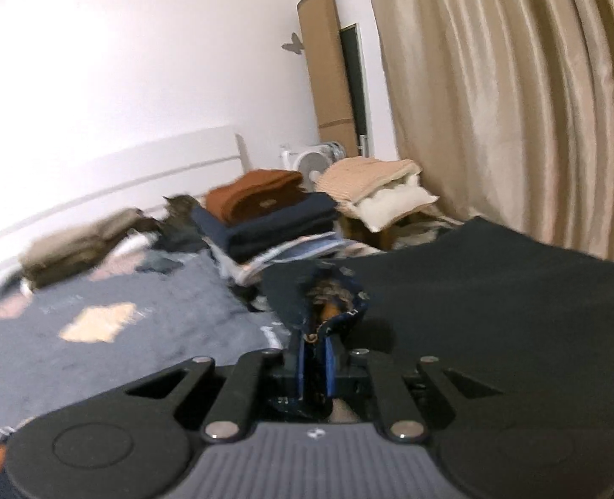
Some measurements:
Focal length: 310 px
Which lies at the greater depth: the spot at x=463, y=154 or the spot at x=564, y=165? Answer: The spot at x=463, y=154
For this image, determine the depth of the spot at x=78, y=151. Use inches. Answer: 50.4 inches
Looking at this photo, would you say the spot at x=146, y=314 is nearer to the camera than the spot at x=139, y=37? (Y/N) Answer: Y
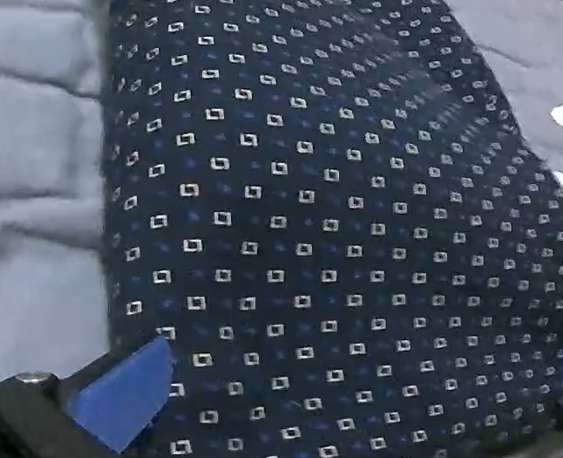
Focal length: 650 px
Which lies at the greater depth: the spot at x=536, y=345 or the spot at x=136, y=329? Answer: The spot at x=536, y=345
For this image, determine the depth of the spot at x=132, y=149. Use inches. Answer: 8.2 inches
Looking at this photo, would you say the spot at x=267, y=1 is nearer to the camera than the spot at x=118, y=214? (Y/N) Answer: N
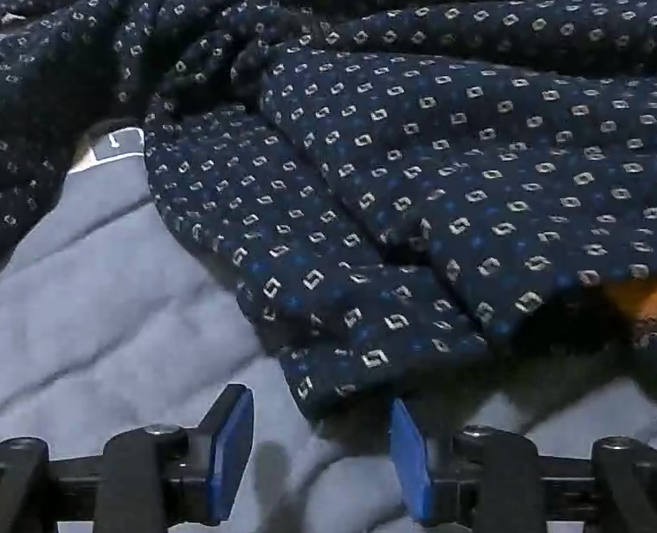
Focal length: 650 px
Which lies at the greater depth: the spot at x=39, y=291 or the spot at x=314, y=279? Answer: The spot at x=39, y=291
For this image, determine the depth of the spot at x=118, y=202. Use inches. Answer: 10.6 inches
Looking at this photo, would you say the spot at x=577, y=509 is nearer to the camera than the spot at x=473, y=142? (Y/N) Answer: Y
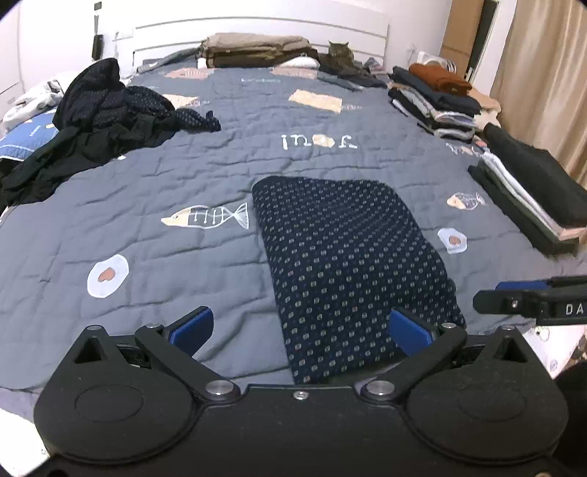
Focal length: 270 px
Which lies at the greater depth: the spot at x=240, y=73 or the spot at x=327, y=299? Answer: The spot at x=240, y=73
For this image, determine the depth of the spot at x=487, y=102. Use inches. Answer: 51.3 inches
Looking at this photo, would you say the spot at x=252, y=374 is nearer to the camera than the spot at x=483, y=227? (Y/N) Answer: Y
